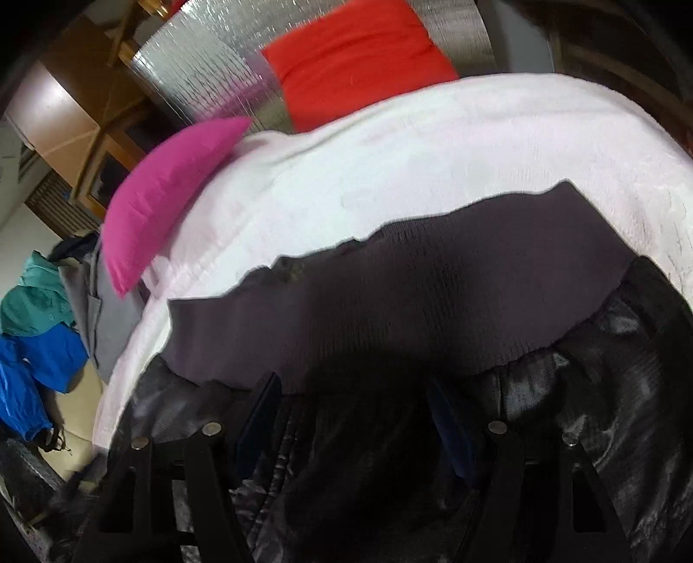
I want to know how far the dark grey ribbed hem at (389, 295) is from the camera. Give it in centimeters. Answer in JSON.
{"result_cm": 13.4}
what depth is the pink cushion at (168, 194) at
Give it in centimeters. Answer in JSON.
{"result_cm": 35.2}
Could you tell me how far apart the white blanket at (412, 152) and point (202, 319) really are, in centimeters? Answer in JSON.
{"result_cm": 27.3}
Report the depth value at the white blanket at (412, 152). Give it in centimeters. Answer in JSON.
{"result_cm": 25.6}
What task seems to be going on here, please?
Handling or folding a black garment
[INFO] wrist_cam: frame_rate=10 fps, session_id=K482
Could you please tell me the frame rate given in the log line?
The frame rate is 10 fps.
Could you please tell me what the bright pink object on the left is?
It is a cushion.
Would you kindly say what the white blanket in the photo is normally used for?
It is normally used for keeping warm or covering a bed or sofa.
